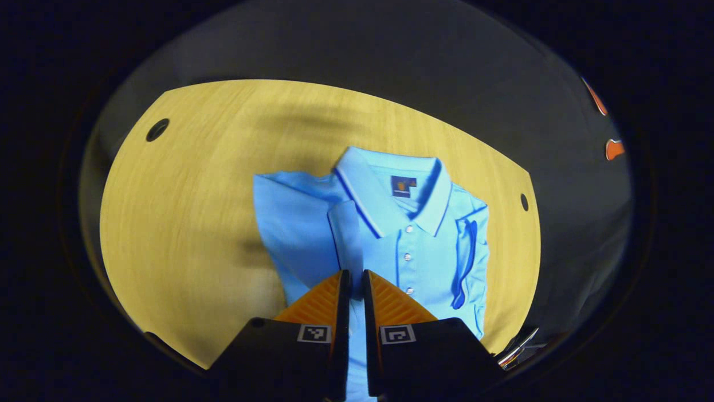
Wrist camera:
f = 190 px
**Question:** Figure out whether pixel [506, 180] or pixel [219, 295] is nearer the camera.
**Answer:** pixel [219, 295]

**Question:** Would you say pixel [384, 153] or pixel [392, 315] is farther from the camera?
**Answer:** pixel [384, 153]

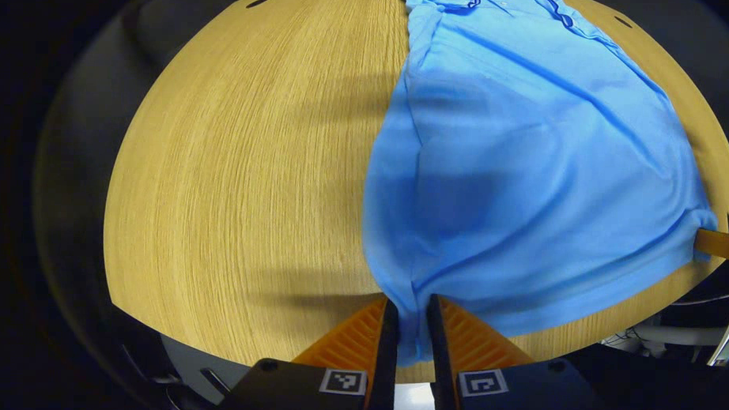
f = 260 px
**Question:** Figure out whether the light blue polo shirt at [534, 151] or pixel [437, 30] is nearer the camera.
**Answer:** light blue polo shirt at [534, 151]

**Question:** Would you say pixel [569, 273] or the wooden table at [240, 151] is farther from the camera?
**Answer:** wooden table at [240, 151]

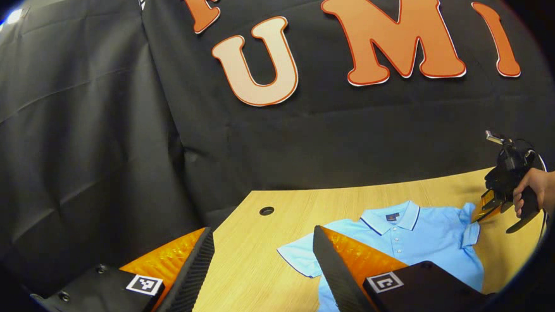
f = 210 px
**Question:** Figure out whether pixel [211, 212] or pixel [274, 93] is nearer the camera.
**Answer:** pixel [274, 93]

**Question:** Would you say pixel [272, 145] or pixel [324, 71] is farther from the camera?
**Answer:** pixel [272, 145]

